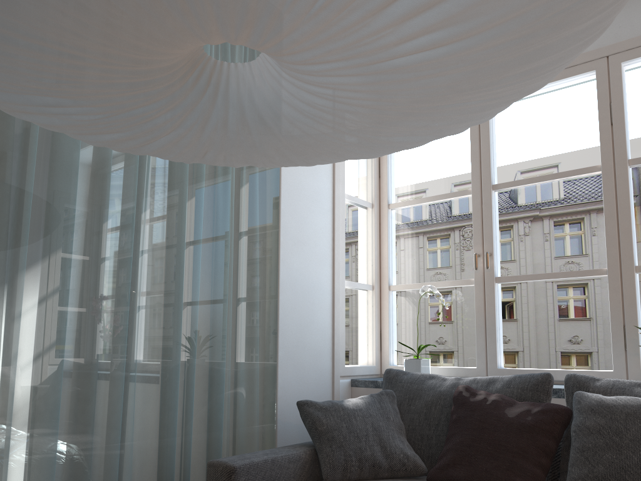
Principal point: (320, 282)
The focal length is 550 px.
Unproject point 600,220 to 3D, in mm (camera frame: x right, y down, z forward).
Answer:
(27350, -6051, 54047)

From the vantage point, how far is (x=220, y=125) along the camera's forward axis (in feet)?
3.95

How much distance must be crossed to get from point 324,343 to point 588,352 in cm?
5754

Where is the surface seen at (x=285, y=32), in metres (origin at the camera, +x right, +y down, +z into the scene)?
(-0.05, -0.38, 0.84)

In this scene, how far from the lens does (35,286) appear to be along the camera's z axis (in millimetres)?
1865

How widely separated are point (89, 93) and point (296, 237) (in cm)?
193

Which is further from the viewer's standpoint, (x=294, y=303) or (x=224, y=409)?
(x=294, y=303)

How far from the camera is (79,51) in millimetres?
895

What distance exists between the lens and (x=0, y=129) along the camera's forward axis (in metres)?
1.81

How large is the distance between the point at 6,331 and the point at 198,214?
0.92 meters

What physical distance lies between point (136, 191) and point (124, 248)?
0.24 metres

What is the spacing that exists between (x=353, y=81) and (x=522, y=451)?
1.62 meters

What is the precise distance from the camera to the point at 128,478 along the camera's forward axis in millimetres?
2081

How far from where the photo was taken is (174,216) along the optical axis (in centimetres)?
233

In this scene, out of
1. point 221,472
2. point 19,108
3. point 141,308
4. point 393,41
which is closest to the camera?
point 393,41

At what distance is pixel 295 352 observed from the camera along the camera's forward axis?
2.87m

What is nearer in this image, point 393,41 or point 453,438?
point 393,41

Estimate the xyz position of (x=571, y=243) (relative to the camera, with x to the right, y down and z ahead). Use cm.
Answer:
(2533, -391, 5580)

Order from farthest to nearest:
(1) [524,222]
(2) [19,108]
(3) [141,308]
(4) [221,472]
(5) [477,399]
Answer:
1. (1) [524,222]
2. (5) [477,399]
3. (3) [141,308]
4. (4) [221,472]
5. (2) [19,108]

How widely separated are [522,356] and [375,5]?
61.5m

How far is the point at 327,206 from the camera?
125 inches

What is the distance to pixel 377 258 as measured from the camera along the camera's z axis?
3.54 m

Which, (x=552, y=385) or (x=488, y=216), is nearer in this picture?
(x=552, y=385)
